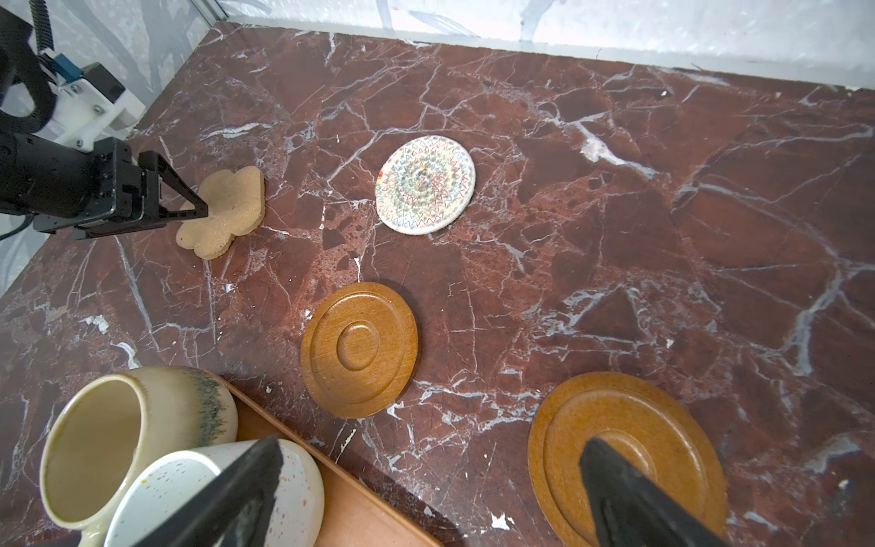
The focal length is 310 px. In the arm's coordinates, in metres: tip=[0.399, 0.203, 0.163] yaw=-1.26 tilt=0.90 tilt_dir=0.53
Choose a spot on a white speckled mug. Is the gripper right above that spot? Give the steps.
White speckled mug: pixel (180, 473)
Spot straight below the gripper: (477, 429)
Gap right in the picture ≈ -0.179 m
Gap up in the picture ≈ -0.020 m
Picture right, in the arm's axes = (cos(yaw), sin(yaw)) = (cos(-1.26), sin(-1.26)) = (0.306, -0.952)
Picture up, in the arm's axes = (-sin(yaw), cos(yaw)) = (0.952, 0.306)
Move = gap right × picture right + gap up × picture up = -0.179 × (0.306, -0.952) + (-0.020) × (0.952, 0.306) = (-0.074, 0.164) m
Goal = tip + move = (0.399, 0.203) + (-0.074, 0.164) = (0.325, 0.367) m
Distance to move = √((-0.074)² + 0.164²) = 0.180 m
Lined up (within 0.02 m)? 0.180 ≥ 0.02, so no
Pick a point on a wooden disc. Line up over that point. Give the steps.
Wooden disc: pixel (360, 348)
Spot straight below the gripper: (477, 429)
Gap right in the picture ≈ -0.097 m
Gap up in the picture ≈ 0.062 m
Picture right, in the arm's axes = (cos(yaw), sin(yaw)) = (cos(-1.26), sin(-1.26)) = (0.306, -0.952)
Picture up, in the arm's axes = (-sin(yaw), cos(yaw)) = (0.952, 0.306)
Move = gap right × picture right + gap up × picture up = -0.097 × (0.306, -0.952) + 0.062 × (0.952, 0.306) = (0.029, 0.111) m
Goal = tip + move = (0.399, 0.203) + (0.029, 0.111) = (0.428, 0.314) m
Distance to move = √(0.029² + 0.111²) = 0.115 m
Lined up before moving (within 0.02 m)? 0.115 ≥ 0.02, so no
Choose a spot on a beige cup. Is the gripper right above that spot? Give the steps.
Beige cup: pixel (147, 413)
Spot straight below the gripper: (477, 429)
Gap right in the picture ≈ -0.205 m
Gap up in the picture ≈ 0.013 m
Picture right, in the arm's axes = (cos(yaw), sin(yaw)) = (cos(-1.26), sin(-1.26)) = (0.306, -0.952)
Picture up, in the arm's axes = (-sin(yaw), cos(yaw)) = (0.952, 0.306)
Move = gap right × picture right + gap up × picture up = -0.205 × (0.306, -0.952) + 0.013 × (0.952, 0.306) = (-0.050, 0.199) m
Goal = tip + move = (0.399, 0.203) + (-0.050, 0.199) = (0.349, 0.402) m
Distance to move = √((-0.050)² + 0.199²) = 0.205 m
Lined up (within 0.02 m)? 0.205 ≥ 0.02, so no
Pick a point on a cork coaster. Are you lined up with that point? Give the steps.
Cork coaster: pixel (232, 192)
Spot straight below the gripper: (477, 429)
Gap right in the picture ≈ -0.279 m
Gap up in the picture ≈ 0.248 m
Picture right, in the arm's axes = (cos(yaw), sin(yaw)) = (cos(-1.26), sin(-1.26)) = (0.306, -0.952)
Picture up, in the arm's axes = (-sin(yaw), cos(yaw)) = (0.952, 0.306)
Move = gap right × picture right + gap up × picture up = -0.279 × (0.306, -0.952) + 0.248 × (0.952, 0.306) = (0.151, 0.341) m
Goal = tip + move = (0.399, 0.203) + (0.151, 0.341) = (0.550, 0.544) m
Distance to move = √(0.151² + 0.341²) = 0.373 m
Lined up (within 0.02 m)? 0.373 ≥ 0.02, so no
